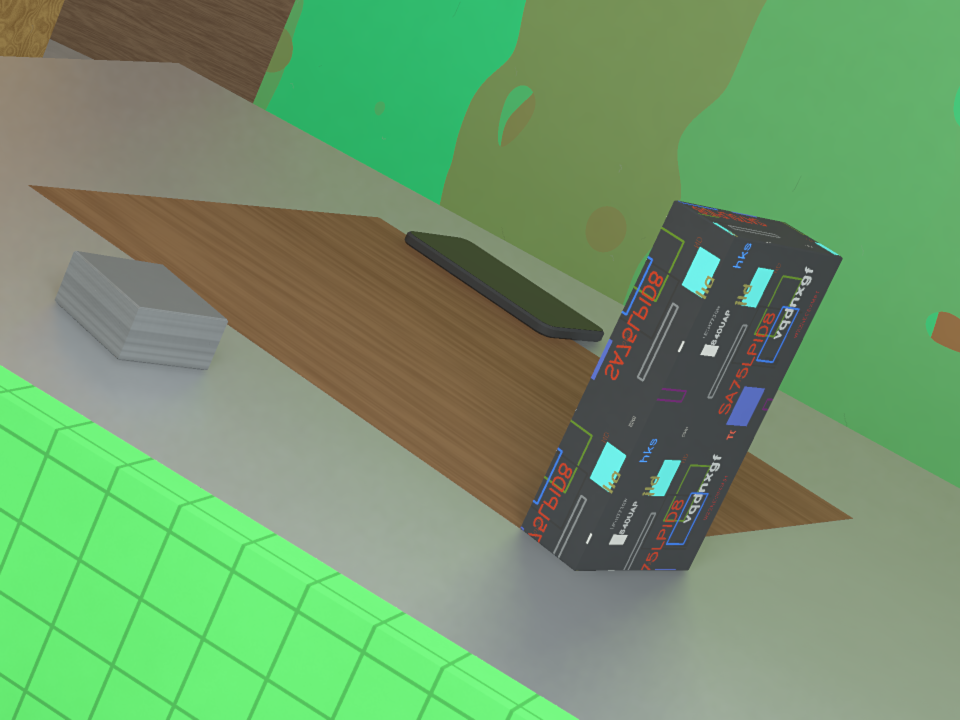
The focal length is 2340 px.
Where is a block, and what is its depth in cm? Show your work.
Location: (140, 311)
Edge pixels: (55, 298), (225, 325)
Apparent size = √((225 - 55)² + (325 - 298)²) = 172 px
True size ≈ 8.9 cm
Depth = focal length × true size / apparent size = 2340 × 8.9 / 172 = 121.1 cm
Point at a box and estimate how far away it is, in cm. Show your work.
Location: (680, 390)
Edge pixels: (590, 570), (764, 218)
Apparent size = √((764 - 590)² + (570 - 218)²) = 393 px
True size ≈ 19.7 cm
Depth = focal length × true size / apparent size = 2340 × 19.7 / 393 = 117.3 cm
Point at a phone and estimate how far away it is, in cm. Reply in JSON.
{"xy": [505, 287], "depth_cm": 159.9}
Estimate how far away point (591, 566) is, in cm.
116.8
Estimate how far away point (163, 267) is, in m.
1.235
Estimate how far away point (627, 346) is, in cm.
114.8
